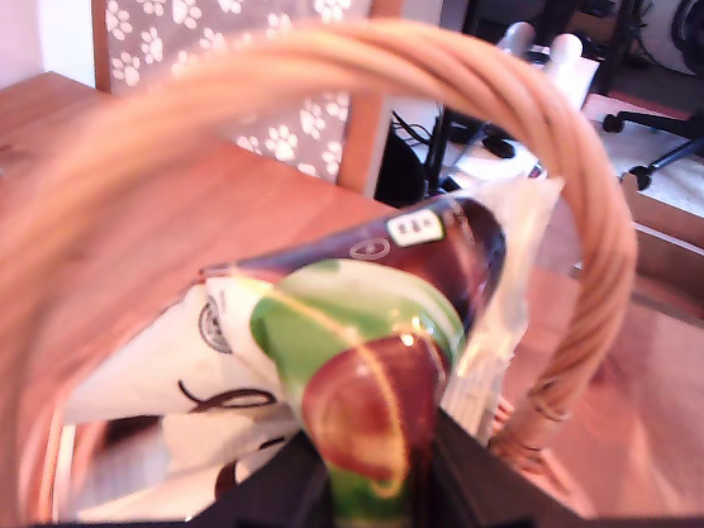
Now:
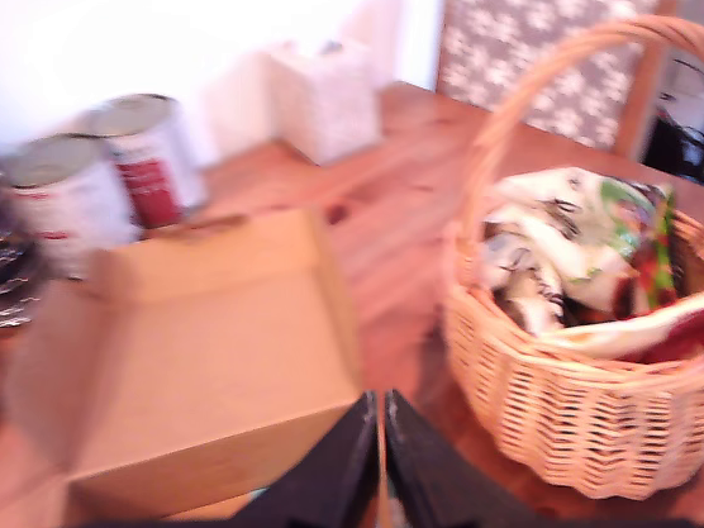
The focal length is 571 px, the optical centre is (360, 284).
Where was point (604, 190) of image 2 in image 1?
hidden
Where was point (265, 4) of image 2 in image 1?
out of view
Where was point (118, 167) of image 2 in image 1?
out of view
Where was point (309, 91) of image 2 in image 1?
out of view
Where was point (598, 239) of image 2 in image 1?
hidden
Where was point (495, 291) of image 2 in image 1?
out of view
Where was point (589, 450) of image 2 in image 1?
out of view
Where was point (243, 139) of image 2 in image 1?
out of view
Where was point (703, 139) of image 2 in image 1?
[427, 136]
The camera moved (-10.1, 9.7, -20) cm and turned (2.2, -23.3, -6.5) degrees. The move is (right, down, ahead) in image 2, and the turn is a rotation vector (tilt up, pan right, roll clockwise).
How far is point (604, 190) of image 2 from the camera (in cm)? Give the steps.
In image 1: hidden, so can't triangulate
Depth by eye ~ 36.2 cm
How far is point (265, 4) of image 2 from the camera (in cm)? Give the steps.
In image 1: out of view, so can't triangulate
Depth by eye ~ 71.1 cm
